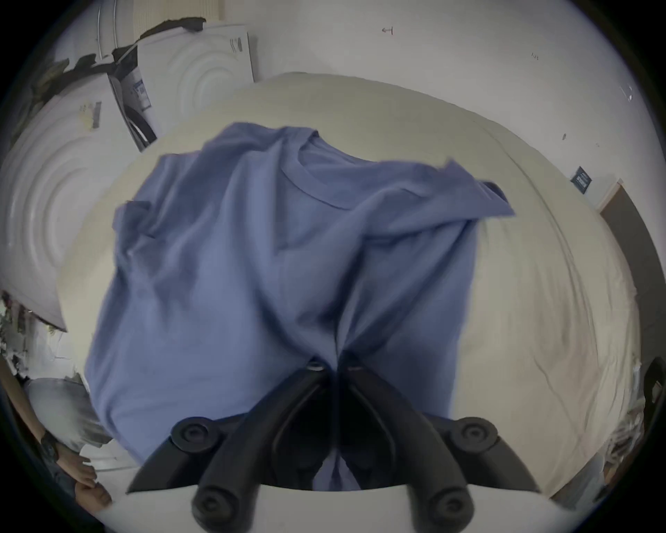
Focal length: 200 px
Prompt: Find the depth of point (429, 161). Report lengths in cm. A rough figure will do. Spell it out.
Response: Twenty centimetres.

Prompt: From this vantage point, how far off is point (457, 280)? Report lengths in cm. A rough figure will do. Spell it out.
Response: Fourteen centimetres.

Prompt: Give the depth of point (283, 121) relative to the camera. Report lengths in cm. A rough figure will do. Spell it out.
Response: Twenty-six centimetres.

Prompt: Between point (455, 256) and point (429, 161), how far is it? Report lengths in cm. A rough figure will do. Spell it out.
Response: Thirteen centimetres.

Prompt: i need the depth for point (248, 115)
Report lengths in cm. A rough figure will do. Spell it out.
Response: Thirty centimetres.

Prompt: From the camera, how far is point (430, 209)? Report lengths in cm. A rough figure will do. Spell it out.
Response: Fifteen centimetres.

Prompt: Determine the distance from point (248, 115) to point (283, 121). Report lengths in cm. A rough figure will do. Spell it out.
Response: Twelve centimetres.

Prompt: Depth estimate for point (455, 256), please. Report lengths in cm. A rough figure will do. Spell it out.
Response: Fifteen centimetres.

